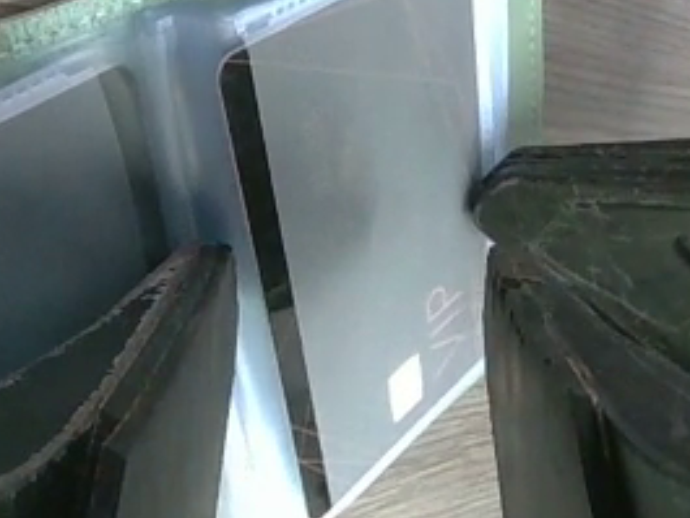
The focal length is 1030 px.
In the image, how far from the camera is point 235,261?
0.151m

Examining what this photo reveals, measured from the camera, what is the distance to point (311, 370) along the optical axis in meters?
0.169

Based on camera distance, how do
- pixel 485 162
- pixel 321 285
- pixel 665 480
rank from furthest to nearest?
pixel 485 162, pixel 321 285, pixel 665 480

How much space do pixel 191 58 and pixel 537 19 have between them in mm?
81

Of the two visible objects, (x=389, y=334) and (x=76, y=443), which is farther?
(x=389, y=334)

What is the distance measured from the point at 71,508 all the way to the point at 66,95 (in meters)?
0.072

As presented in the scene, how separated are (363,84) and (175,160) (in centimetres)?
3.1

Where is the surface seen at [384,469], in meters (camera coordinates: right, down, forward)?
(0.008, 0.042, 0.210)

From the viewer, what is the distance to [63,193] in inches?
5.34

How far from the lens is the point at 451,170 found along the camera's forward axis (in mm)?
179

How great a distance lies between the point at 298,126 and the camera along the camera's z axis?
0.147 m

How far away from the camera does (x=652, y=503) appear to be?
0.064 meters

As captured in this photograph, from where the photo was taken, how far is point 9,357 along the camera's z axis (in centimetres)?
13.9

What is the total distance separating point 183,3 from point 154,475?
0.067m

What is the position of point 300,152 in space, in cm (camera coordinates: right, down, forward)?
(-0.6, -1.6, 14.9)

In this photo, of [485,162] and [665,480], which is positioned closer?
[665,480]

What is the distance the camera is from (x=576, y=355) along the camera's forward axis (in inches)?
3.96

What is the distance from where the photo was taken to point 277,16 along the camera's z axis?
0.450ft

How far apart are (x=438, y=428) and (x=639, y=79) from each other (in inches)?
3.53

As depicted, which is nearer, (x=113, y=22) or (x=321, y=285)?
(x=113, y=22)

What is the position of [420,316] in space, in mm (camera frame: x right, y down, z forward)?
(14, 10, 188)

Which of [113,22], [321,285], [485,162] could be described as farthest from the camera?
[485,162]

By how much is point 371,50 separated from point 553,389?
0.075 metres
